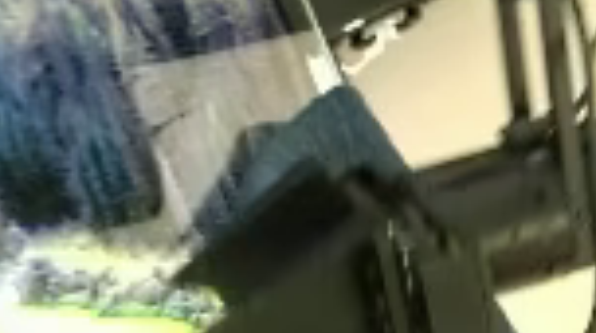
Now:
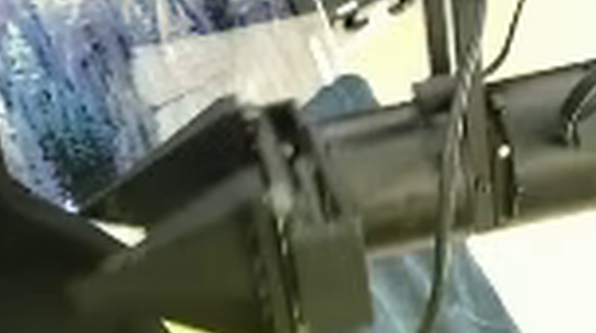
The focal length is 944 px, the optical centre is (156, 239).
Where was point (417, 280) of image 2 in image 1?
hidden
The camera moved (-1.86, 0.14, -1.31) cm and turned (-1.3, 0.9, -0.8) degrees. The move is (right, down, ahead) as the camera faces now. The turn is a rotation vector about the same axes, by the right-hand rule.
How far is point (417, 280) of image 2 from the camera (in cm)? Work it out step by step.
Same point in image 1: hidden, so can't triangulate
Depth ~ 71.5 cm
